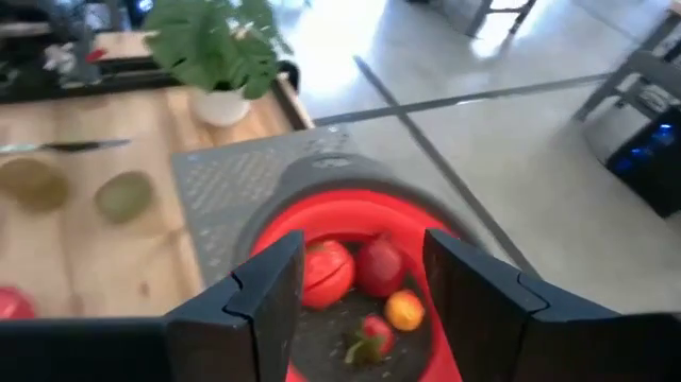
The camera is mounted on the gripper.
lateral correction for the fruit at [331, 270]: left
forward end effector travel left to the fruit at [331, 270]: 0.134 m
